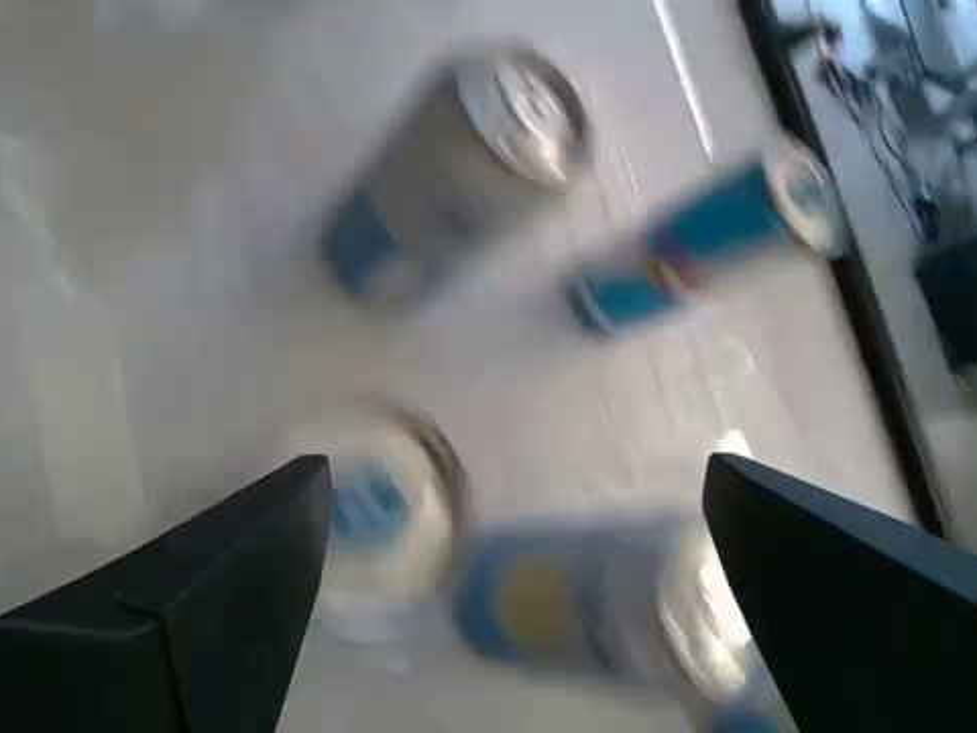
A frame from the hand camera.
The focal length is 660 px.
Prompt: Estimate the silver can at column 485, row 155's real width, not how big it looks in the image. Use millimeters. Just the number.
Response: 50

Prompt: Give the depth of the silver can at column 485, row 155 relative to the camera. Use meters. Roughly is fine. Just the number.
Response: 0.21

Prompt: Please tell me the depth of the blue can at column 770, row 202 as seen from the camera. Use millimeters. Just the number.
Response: 273

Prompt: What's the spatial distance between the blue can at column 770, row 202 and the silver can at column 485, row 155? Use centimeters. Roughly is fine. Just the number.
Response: 14

